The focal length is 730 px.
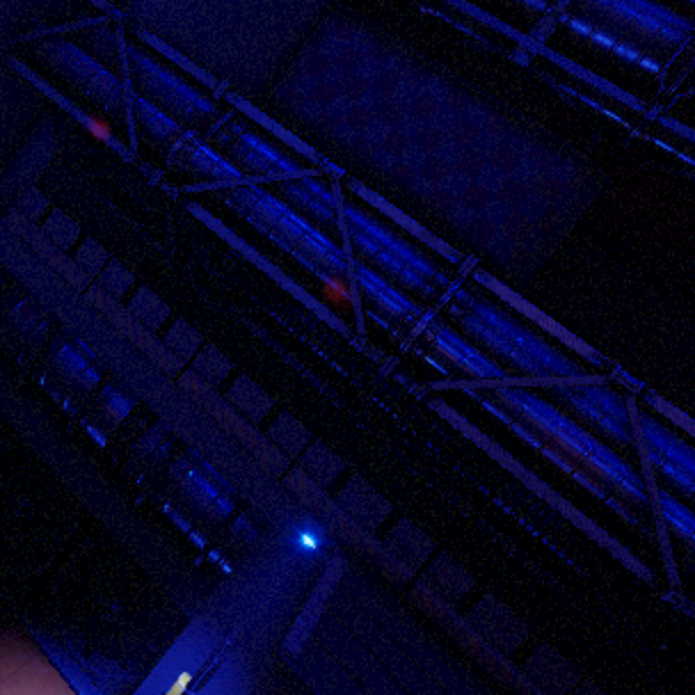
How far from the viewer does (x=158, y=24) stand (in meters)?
14.4

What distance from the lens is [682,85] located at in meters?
14.5

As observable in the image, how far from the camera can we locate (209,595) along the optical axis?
46.5 feet

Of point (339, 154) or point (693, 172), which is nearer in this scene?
point (693, 172)

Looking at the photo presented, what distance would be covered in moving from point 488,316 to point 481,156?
499 centimetres

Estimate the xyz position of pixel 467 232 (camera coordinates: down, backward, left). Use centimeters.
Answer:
(-256, -1621, -247)

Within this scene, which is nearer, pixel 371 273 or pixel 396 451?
pixel 371 273

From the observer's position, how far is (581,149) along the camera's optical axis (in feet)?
56.9

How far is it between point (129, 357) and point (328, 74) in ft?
26.2

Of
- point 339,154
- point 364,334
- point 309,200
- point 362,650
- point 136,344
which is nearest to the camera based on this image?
point 362,650

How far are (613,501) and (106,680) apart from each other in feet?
31.6

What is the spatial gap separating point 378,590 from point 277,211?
6.14m

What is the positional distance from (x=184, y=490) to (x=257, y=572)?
1916mm

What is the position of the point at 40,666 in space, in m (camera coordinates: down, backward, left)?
(5.83, -14.19, 5.79)

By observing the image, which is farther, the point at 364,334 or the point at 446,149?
the point at 446,149

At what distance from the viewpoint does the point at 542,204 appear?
1615cm

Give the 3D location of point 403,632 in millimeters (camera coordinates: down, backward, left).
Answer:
(3973, -12077, -656)

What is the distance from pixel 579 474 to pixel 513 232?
6.23m

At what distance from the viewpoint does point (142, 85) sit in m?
13.1

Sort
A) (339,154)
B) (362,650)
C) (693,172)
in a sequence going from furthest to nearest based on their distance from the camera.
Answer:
(339,154)
(693,172)
(362,650)

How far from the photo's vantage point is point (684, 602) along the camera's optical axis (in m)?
11.1

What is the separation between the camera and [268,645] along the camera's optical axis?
44.9ft

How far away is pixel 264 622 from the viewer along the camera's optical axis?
13664mm
